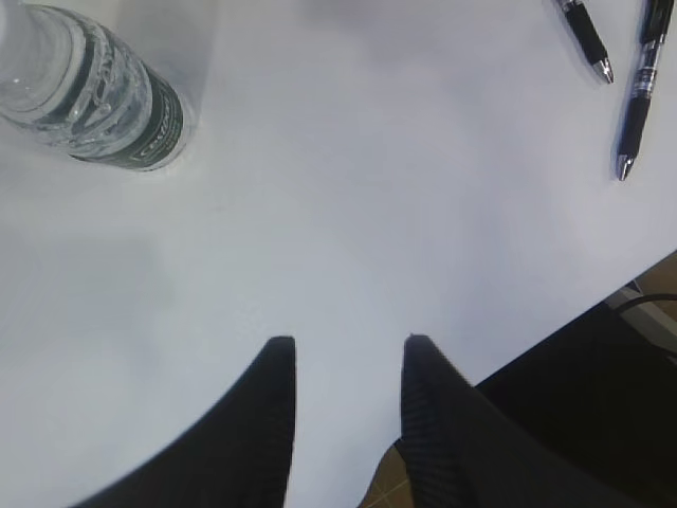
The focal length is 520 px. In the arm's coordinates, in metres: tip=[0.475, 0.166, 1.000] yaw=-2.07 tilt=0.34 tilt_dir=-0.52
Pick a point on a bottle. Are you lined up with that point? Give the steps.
Bottle: pixel (76, 89)
Going straight down, the gripper lands at: (341, 272)
Gap right in the picture ~ -0.109 m
Gap up in the picture ~ 0.087 m
Picture right, in the arm's axes = (cos(yaw), sin(yaw)) = (cos(-2.07), sin(-2.07)) = (-0.479, -0.878)
Picture up, in the arm's axes = (-sin(yaw), cos(yaw)) = (0.878, -0.479)
Move = gap right * picture right + gap up * picture up = -0.109 * (-0.479, -0.878) + 0.087 * (0.878, -0.479) = (0.129, 0.054) m
Target = tip + move = (0.475, 0.166) + (0.129, 0.054) = (0.604, 0.220) m
Length of the move = sqrt(0.129**2 + 0.054**2) = 0.140 m
Lined up (within 0.02 m)? 0.140 >= 0.02, so no
